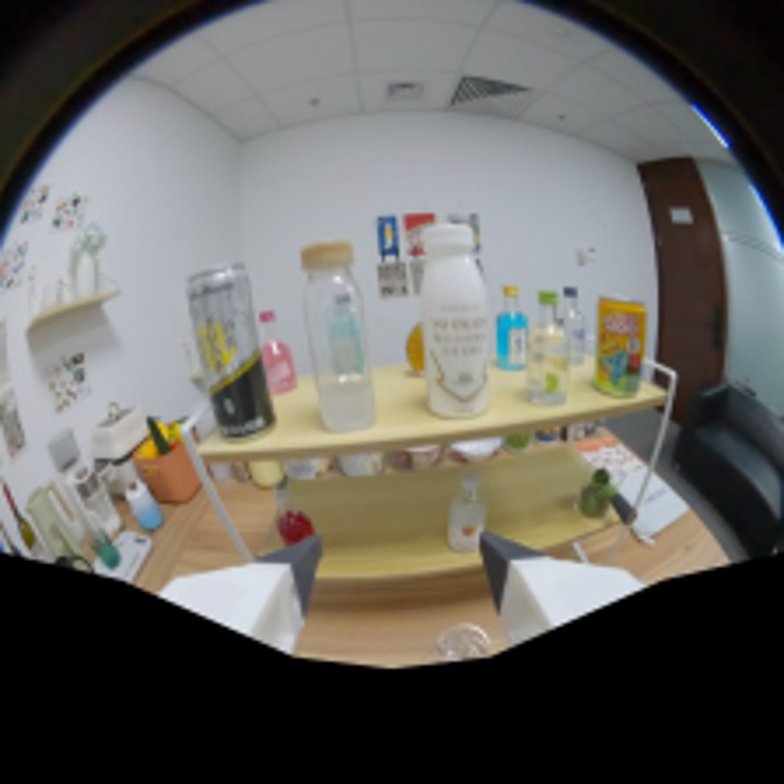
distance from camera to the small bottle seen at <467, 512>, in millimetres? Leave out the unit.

282

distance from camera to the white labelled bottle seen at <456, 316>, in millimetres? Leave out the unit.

210

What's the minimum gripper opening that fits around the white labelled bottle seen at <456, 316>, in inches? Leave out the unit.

1.9

